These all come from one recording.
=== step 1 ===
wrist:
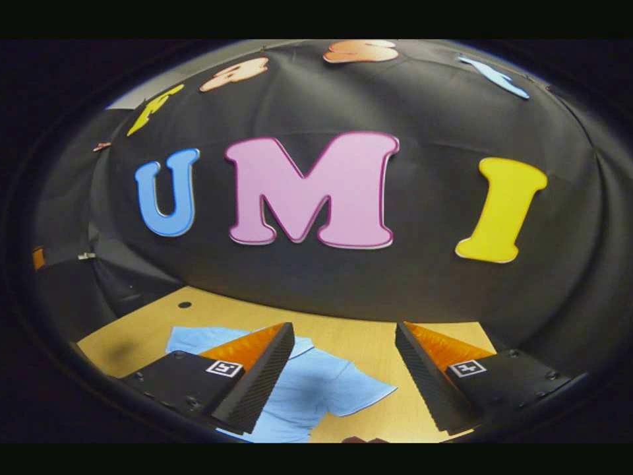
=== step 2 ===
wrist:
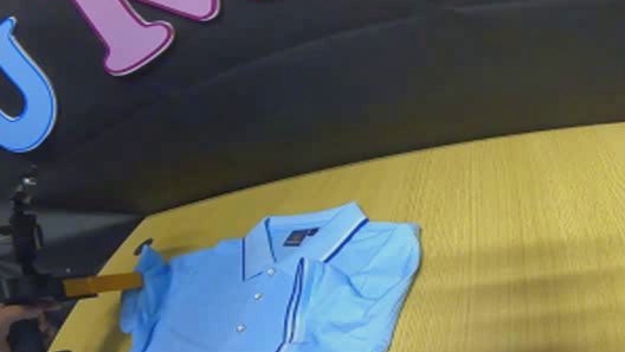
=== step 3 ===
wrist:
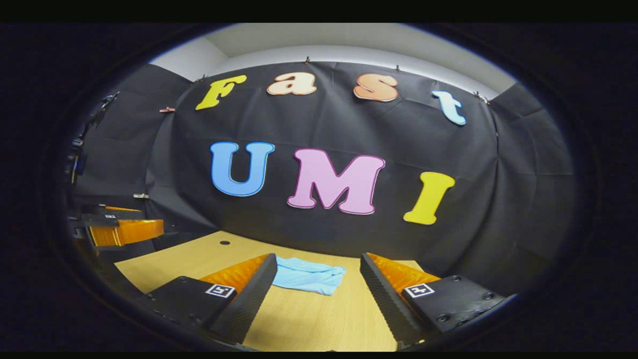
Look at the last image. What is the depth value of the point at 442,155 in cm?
~58.0 centimeters
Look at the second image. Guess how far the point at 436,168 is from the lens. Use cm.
~45.7 centimeters
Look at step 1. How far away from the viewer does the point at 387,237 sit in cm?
~40.5 centimeters
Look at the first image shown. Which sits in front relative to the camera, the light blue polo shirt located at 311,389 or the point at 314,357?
the light blue polo shirt located at 311,389
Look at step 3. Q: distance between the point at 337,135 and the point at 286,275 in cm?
~69.7 centimeters
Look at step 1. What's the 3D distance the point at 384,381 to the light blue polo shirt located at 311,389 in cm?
~17.1 centimeters
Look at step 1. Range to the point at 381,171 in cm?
~35.0 centimeters
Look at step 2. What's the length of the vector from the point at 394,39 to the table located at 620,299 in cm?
~37.7 centimeters
